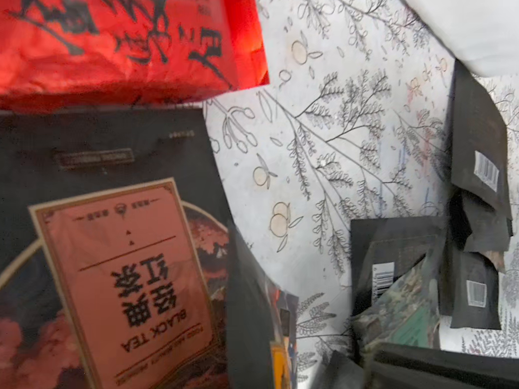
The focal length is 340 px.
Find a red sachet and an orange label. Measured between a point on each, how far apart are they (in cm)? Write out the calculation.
Red sachet: pixel (28, 19), depth: about 6.3 cm
Orange label: pixel (121, 251), depth: about 8.6 cm
Gap in the image plane: about 4.3 cm
Depth gap = 8.6 - 6.3 = 2.3 cm
Distance = sqrt(gap in the image plane^2 + depth gap^2) = sqrt(4.3^2 + 2.3^2) = 4.9 cm
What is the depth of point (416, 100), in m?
0.204
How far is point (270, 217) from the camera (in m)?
0.135
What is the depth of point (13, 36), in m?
0.062
